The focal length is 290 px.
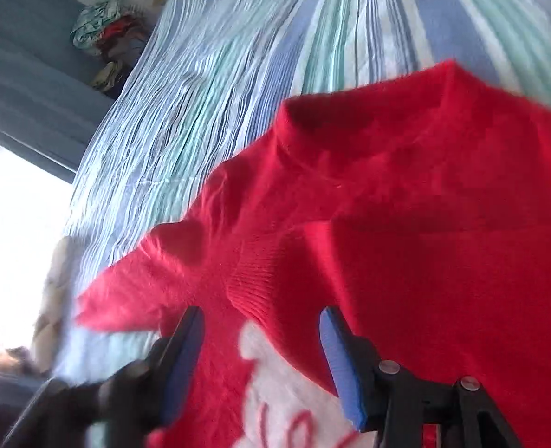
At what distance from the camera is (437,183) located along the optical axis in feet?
0.442

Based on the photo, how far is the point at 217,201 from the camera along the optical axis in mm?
246

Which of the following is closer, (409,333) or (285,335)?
(409,333)

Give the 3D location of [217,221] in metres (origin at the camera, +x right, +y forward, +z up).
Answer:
(-0.050, 0.244, 0.002)

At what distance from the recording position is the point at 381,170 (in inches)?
6.27

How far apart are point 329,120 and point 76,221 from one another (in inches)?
29.78

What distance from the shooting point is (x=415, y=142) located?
0.152 meters

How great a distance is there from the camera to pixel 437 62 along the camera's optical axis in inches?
6.60

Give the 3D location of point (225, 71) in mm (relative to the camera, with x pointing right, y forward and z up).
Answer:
(-74, 396, 238)

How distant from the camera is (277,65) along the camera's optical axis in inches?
11.95

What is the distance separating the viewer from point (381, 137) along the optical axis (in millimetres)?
169

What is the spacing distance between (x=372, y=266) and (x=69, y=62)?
233.0cm

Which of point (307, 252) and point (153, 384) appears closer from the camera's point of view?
point (153, 384)

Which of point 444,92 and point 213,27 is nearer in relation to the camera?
point 444,92

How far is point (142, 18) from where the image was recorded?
60.86 inches

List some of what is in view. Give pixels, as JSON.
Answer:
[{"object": "dark blue curtain", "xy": [0, 59]}]

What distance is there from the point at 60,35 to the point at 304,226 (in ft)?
7.966

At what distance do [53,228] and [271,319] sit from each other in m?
2.101
